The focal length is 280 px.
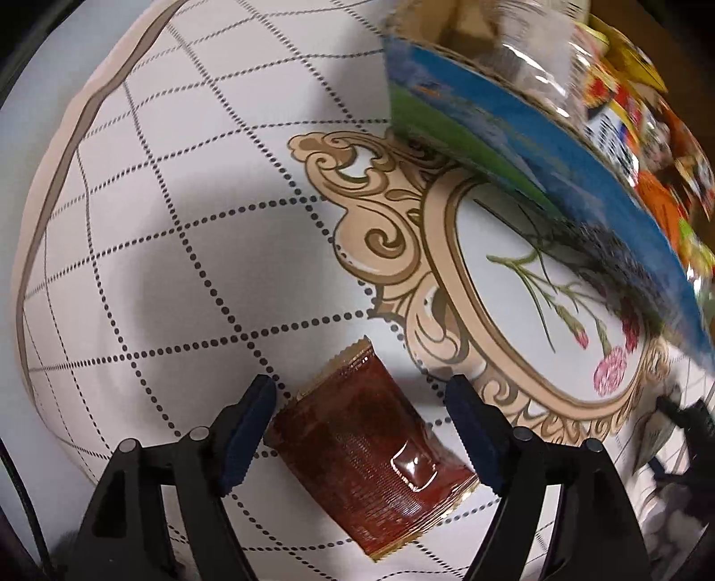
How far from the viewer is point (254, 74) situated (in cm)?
14.1

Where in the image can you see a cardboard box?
[559,170]

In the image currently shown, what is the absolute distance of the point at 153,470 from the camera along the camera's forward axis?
0.05 meters

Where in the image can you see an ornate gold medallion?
[402, 250]
